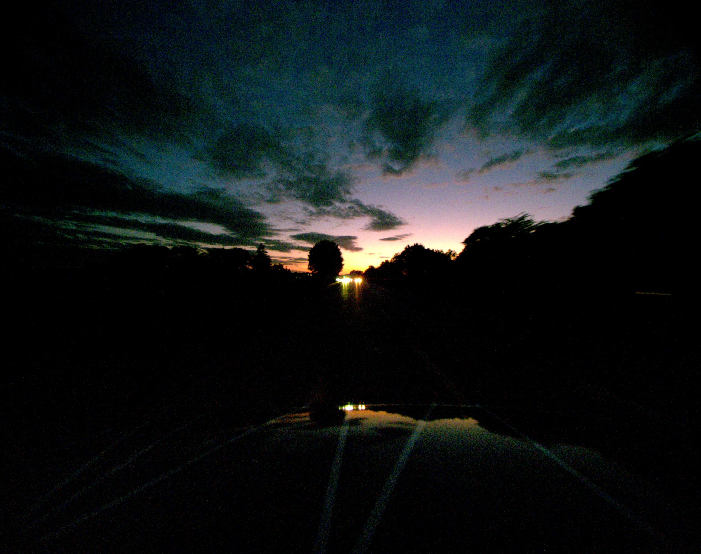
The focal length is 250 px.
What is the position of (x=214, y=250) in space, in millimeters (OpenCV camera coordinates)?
(-38132, -8114, 68216)

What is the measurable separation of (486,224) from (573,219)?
15.2 metres

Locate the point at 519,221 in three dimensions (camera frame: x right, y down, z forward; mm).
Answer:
(19945, -6925, 29333)

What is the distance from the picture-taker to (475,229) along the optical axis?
135ft

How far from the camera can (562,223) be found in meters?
40.3

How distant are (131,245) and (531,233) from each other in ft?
273

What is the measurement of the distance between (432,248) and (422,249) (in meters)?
9.47

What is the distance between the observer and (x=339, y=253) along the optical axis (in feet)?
233

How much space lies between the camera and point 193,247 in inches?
2680

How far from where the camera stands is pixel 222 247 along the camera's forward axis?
68.0 m

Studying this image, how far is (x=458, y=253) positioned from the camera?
79.9 metres

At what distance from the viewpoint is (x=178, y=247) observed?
64.6 m

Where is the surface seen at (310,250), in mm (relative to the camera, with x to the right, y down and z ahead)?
(-11429, -8117, 67698)

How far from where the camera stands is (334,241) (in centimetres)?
7079

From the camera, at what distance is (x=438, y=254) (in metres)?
58.4
